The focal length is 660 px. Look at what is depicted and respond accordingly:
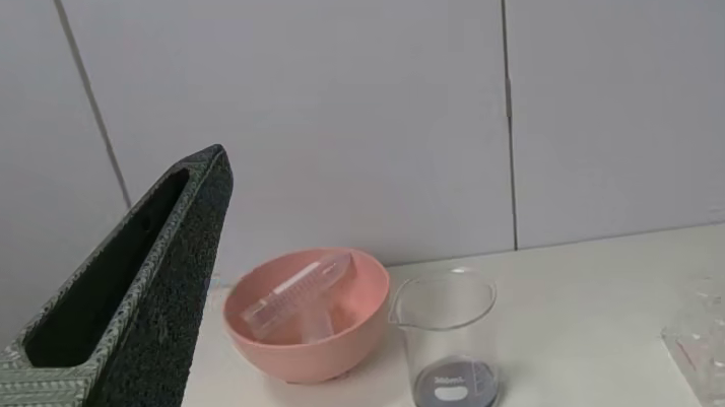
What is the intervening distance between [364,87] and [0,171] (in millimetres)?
376

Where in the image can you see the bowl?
(275, 346)

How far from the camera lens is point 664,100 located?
0.641 m

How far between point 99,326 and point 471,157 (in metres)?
0.614

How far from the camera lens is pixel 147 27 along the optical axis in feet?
2.051

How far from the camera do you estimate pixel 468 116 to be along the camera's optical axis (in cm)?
65.6

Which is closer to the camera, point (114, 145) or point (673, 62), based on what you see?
point (673, 62)

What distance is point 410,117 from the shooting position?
25.94 inches

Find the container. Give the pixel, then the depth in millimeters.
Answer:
(450, 346), 505 millimeters

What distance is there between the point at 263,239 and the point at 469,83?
0.281m

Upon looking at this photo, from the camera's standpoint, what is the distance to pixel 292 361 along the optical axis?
0.549 m

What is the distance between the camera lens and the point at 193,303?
105 mm

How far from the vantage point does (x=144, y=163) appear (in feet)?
2.271

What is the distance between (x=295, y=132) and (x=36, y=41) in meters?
0.247

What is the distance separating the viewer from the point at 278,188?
703 millimetres

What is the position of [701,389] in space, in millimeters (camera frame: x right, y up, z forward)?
(280, -154, 514)

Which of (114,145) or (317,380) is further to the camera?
(114,145)

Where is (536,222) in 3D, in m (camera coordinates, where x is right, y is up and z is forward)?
(0.197, -0.022, 0.717)

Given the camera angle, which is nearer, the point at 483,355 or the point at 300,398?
the point at 483,355
